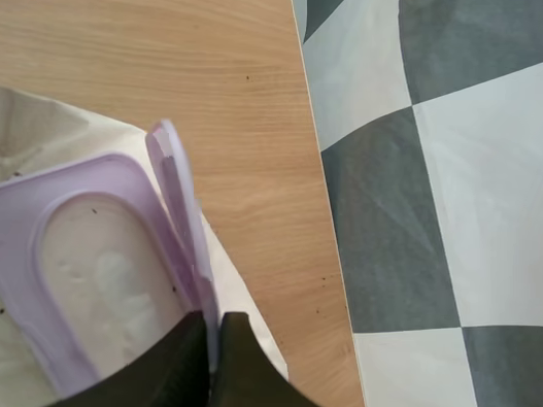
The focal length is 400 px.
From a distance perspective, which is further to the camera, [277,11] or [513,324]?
[277,11]

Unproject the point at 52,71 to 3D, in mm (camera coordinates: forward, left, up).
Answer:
(218, 121, 73)

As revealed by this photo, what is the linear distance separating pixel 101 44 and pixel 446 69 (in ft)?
0.72

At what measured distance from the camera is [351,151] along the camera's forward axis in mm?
316

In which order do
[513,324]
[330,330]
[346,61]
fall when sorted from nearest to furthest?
[513,324] < [330,330] < [346,61]

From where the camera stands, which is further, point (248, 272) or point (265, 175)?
point (265, 175)

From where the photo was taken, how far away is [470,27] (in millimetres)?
259

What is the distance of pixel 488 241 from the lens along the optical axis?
0.26 metres

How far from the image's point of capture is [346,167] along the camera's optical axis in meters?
0.32

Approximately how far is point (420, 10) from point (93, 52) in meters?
0.22

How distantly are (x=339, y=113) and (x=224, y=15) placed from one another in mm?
116

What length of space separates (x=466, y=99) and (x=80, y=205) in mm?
240

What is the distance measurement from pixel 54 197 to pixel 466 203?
0.790ft

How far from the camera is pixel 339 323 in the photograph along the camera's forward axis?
0.30 m

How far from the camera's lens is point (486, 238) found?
0.839ft

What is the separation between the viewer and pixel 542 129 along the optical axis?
233 mm

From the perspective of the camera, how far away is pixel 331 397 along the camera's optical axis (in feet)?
0.93

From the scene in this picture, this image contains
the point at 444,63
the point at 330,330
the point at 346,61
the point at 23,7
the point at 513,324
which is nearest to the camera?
the point at 23,7

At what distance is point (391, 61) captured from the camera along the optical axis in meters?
0.30

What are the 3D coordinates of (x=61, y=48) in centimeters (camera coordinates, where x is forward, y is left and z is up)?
(22.3, 11.8, 8.7)

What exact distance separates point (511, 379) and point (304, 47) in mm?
307

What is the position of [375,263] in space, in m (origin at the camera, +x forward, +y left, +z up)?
(0.301, -0.078, -0.045)
